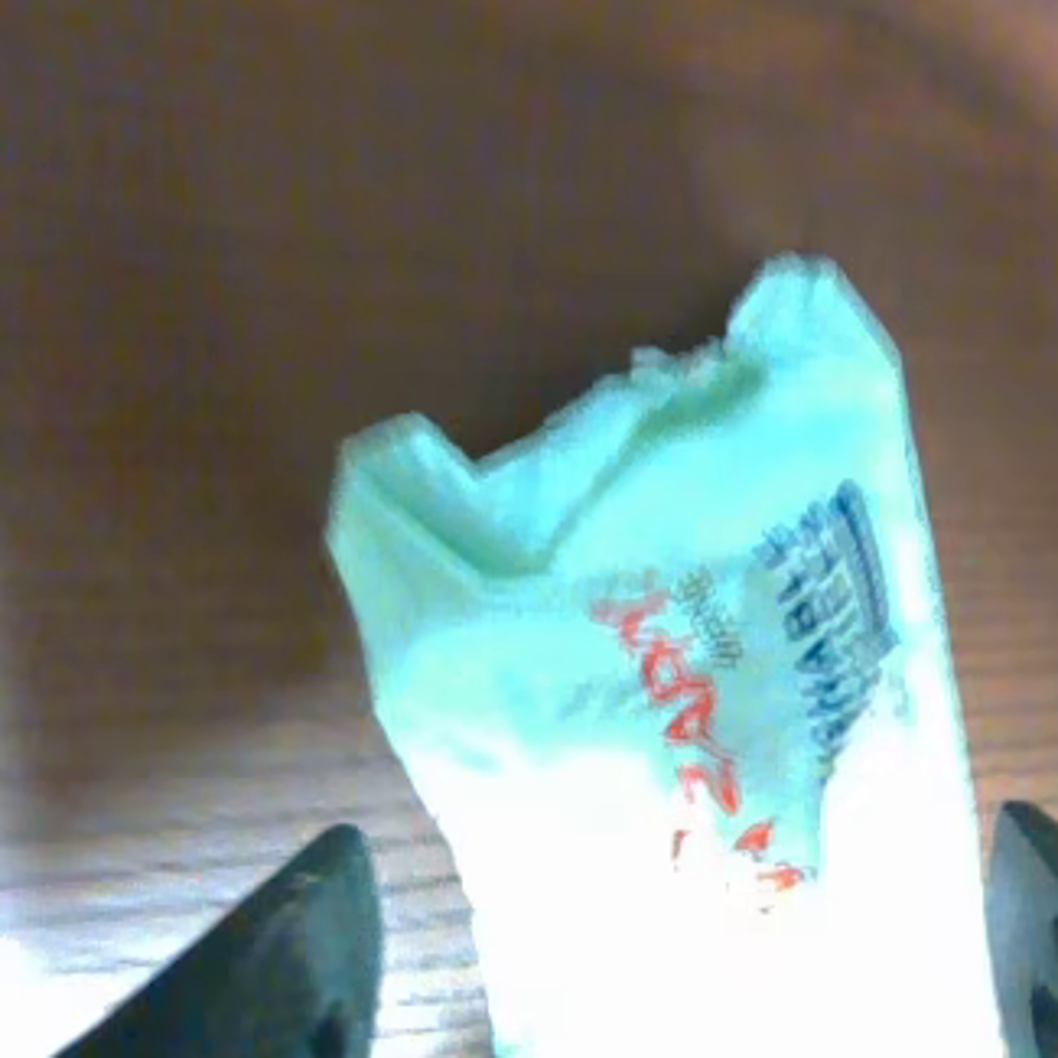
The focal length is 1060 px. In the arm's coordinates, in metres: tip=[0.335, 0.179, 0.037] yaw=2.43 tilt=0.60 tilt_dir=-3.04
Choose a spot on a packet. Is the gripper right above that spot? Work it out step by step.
Packet: pixel (646, 590)
Spot straight below the gripper: (622, 883)
Gap right in the picture ~ 0.001 m
Gap up in the picture ~ 0.028 m
Picture right, in the arm's axes = (cos(yaw), sin(yaw)) = (cos(2.43), sin(2.43)) = (-0.757, 0.653)
Picture up, in the arm's axes = (-sin(yaw), cos(yaw)) = (-0.653, -0.757)
Move = gap right * picture right + gap up * picture up = 0.001 * (-0.757, 0.653) + 0.028 * (-0.653, -0.757) = (-0.019, -0.021) m
Goal = tip + move = (0.335, 0.179) + (-0.019, -0.021) = (0.316, 0.158) m
Distance to move = sqrt((-0.019)**2 + (-0.021)**2) = 0.028 m
Lined up (within 0.02 m)? 0.028 >= 0.02, so no
